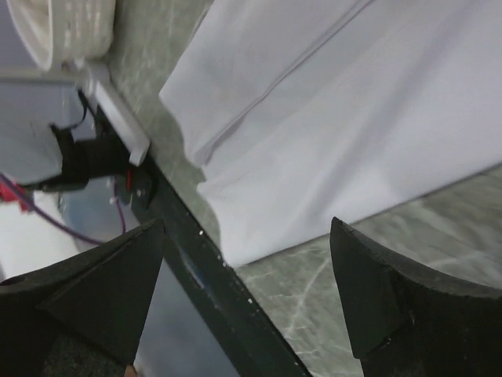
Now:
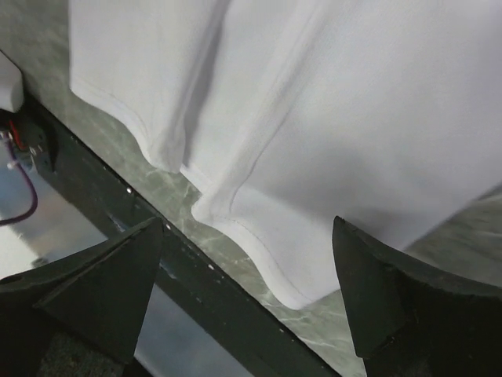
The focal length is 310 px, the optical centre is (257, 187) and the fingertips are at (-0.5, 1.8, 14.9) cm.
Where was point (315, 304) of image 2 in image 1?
[325, 338]
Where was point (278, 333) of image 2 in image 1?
[293, 366]
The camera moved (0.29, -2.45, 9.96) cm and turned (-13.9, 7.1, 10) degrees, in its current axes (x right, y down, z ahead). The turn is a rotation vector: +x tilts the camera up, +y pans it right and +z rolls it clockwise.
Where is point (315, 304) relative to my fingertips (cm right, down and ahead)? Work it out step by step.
Same point in image 1: (325, 338)
Lens distortion: small
Corrected for the turn = (325, 338) rotated by (13.9, -7.1, -10) degrees = (298, 242)
Shift in y = 242 - 304 = -62 px
Pixels from centre = 242 - 187 = 55 px
Depth = (focal length · move down - pixels from centre · move ahead) / shift = (310 · (-2.45) - 55 · 9.96) / (-62) = (-759.5 - 547.8) / (-62) = -1307.3 / (-62) = 21.1 cm
Right of the camera = (x - centre x) · depth / focal length = (315 - 257) · 21.1 / 310 = 3.9 cm
Down from the camera = (y - centre y) · depth / focal length = (304 - 187) · 21.1 / 310 = 8.0 cm
From the fingertips = (right, down, depth) - fingertips = (3.9, 8.0, 21.1) - (-0.5, 1.8, 14.9) = (4.4, 6.2, 6.2) cm
Is that point where the fingertips would close? no
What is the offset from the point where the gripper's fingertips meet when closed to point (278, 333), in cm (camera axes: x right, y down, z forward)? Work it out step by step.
Same point in image 1: (293, 366)
Lens distortion: small
Corrected for the turn = (293, 366) rotated by (13.9, -7.1, -10) degrees = (274, 271)
Shift in y = 271 - 333 = -62 px
Pixels from centre = 271 - 187 = 84 px
Depth = (focal length · move down - pixels from centre · move ahead) / shift = (310 · (-2.45) - 84 · 9.96) / (-62) = (-759.5 - 836.64) / (-62) = -1596.14 / (-62) = 25.7 cm
Right of the camera ≈ 1.8 cm
Down from the camera ≈ 12.3 cm
From the fingertips = (right, down, depth) - fingertips = (1.8, 12.3, 25.7) - (-0.5, 1.8, 14.9) = (2.3, 10.5, 10.8) cm
Is that point where the fingertips would close? no
